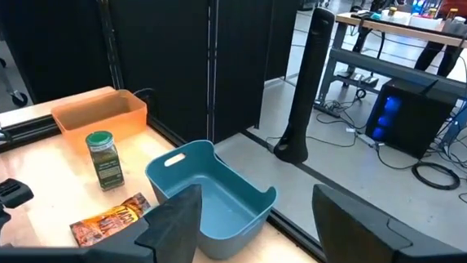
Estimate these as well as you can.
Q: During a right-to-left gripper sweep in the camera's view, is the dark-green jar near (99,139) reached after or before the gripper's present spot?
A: After
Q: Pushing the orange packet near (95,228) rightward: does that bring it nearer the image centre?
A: Yes
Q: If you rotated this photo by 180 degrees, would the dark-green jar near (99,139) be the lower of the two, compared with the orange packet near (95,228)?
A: Yes
